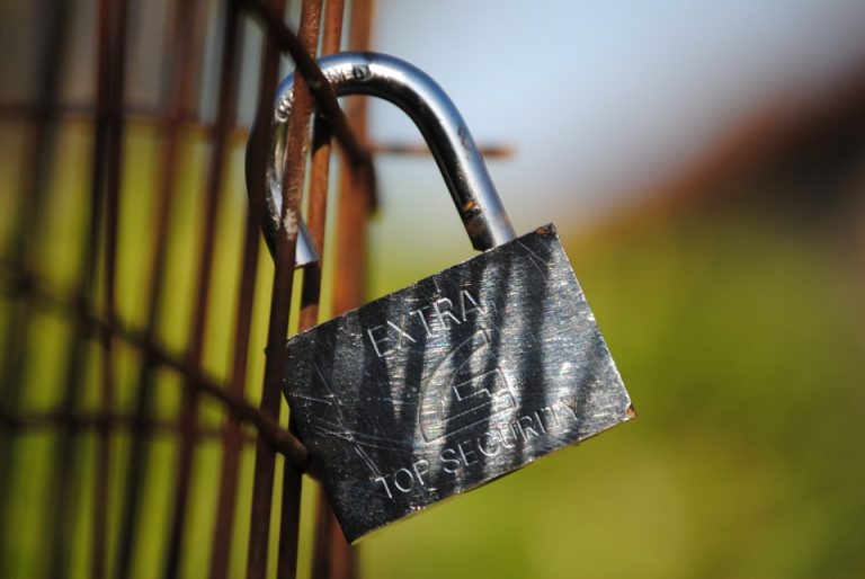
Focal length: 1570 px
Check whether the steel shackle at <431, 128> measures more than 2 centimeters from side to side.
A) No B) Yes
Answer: B
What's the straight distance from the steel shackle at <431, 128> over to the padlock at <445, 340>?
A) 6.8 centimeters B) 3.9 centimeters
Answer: B
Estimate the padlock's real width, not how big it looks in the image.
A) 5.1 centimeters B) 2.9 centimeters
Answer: A
